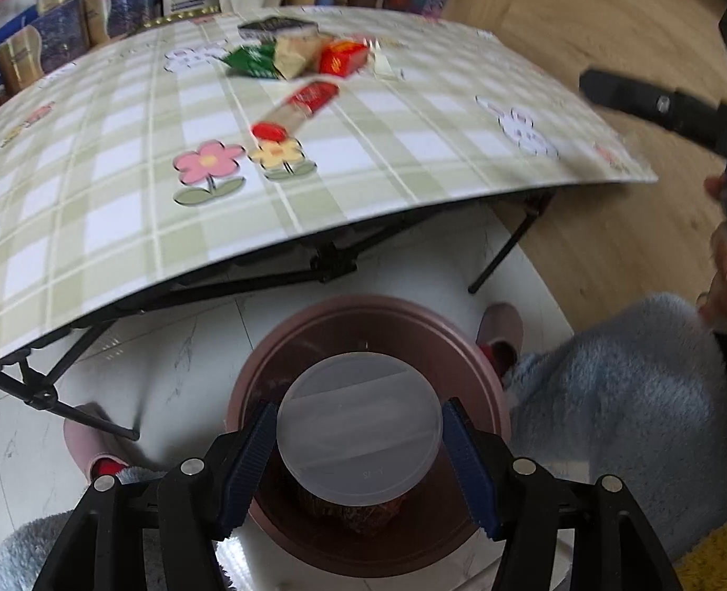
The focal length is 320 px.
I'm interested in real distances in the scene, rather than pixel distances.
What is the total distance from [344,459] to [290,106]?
20.5 centimetres

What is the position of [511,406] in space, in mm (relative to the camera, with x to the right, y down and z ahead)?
(215, 157, 413)

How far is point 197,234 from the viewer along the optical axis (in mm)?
132

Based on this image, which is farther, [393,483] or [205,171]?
[205,171]

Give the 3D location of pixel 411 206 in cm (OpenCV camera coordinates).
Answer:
(2.5, -4.7, 16.6)

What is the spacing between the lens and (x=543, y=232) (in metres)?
0.790

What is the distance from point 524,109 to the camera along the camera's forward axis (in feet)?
0.982

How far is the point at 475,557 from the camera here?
47.8 cm

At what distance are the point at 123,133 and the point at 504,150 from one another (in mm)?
290

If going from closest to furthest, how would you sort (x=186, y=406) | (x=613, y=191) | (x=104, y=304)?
(x=104, y=304) → (x=186, y=406) → (x=613, y=191)

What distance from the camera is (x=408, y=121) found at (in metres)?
0.213

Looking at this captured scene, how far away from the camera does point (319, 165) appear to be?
0.168 m

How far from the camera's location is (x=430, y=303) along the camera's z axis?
725mm

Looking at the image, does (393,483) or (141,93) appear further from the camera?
(141,93)

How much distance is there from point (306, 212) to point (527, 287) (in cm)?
81.9

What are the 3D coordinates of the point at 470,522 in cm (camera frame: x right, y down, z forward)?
(9.8, 20.0, 22.4)

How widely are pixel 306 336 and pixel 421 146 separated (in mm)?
197

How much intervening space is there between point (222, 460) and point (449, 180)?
0.604ft

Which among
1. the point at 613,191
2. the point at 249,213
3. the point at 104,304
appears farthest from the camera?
the point at 613,191

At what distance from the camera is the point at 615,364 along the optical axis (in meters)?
0.253

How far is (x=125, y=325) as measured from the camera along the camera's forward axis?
0.560 metres

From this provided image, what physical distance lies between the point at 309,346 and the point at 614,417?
12.46 inches

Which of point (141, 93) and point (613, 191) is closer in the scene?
point (141, 93)
